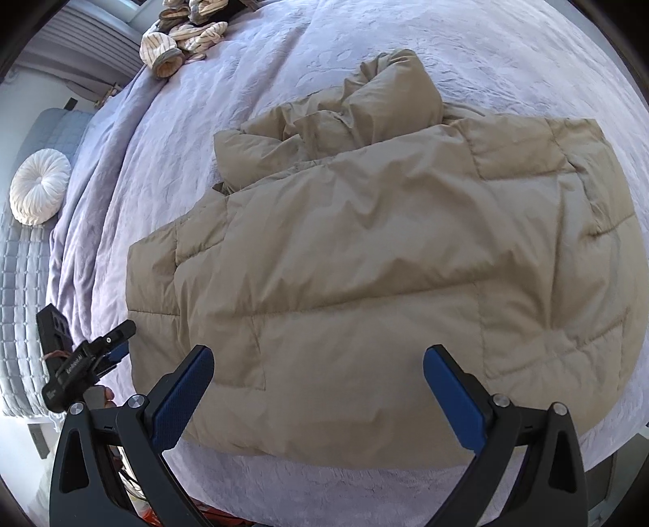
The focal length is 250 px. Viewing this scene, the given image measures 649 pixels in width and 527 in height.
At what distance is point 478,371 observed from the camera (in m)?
0.111

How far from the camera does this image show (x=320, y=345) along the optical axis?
0.481 ft

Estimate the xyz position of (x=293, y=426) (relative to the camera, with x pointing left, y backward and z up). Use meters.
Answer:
(0.017, -0.147, -0.102)

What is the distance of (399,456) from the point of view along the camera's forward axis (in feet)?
0.404

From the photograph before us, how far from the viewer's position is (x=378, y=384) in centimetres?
12.9

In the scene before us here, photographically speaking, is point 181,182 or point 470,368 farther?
point 181,182

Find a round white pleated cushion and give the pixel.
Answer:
(39, 190)

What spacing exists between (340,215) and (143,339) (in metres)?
0.265

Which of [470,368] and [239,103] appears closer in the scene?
[470,368]

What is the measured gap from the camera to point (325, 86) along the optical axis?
26.8 centimetres

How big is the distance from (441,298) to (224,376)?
16.9cm

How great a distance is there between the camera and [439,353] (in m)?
0.095

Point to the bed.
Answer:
(324,53)

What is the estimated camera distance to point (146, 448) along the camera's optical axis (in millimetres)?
40

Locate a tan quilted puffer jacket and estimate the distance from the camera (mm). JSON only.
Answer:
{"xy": [365, 264], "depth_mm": 138}

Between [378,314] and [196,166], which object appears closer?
[378,314]

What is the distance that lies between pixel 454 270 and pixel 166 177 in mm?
473

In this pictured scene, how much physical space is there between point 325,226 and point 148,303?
225mm

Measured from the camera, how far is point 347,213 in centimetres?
14.8

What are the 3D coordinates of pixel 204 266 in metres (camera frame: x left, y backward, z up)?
(0.097, -0.196, 0.008)
